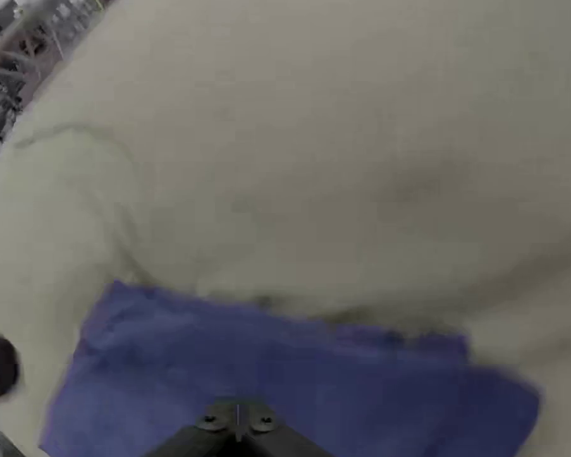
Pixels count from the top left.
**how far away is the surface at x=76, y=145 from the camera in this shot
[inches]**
19.9

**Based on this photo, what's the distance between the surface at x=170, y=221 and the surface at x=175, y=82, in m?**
0.242

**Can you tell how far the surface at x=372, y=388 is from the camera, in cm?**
15.5

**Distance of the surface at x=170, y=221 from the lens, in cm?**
29.7

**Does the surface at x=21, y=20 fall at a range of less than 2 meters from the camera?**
yes

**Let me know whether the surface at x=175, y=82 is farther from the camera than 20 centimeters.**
yes

